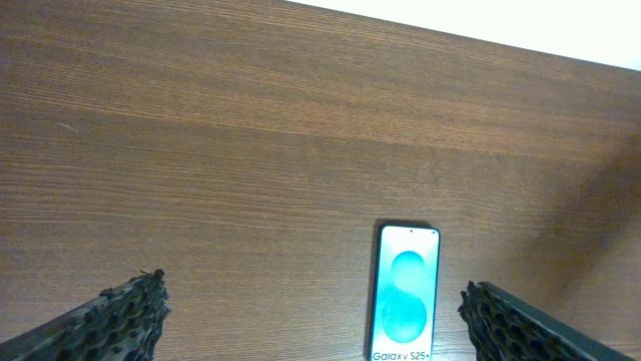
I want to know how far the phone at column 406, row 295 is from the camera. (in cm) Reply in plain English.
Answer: Close to 36.6 cm.
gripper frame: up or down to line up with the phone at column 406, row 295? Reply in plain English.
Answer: You'd move down.
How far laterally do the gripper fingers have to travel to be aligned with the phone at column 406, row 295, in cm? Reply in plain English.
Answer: It's 9.6 cm right.
